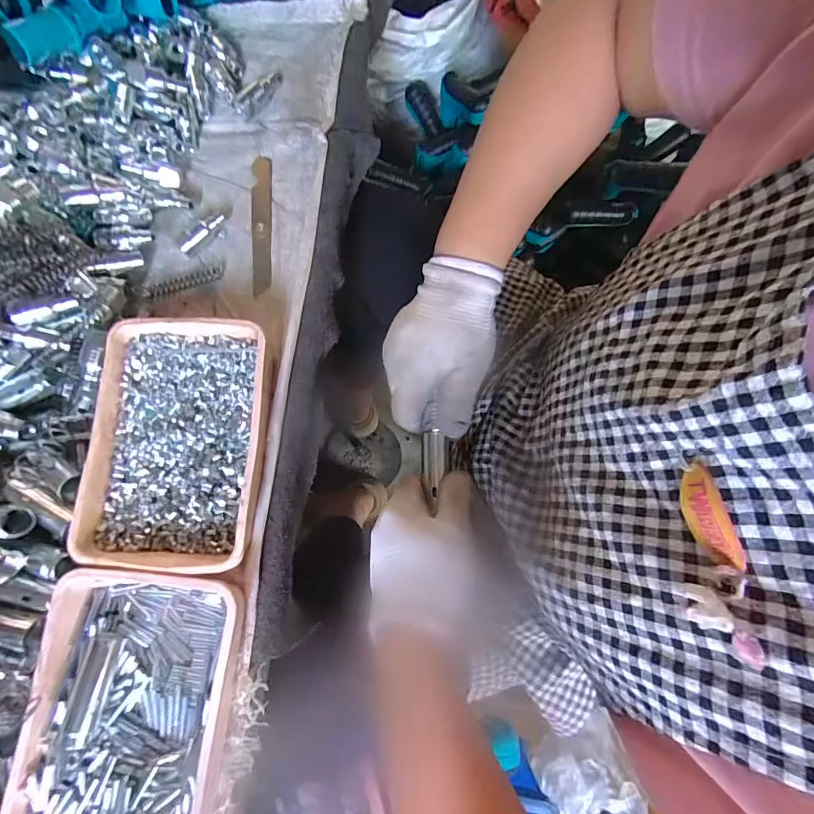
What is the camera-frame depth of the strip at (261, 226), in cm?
42.5
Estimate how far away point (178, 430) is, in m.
0.34
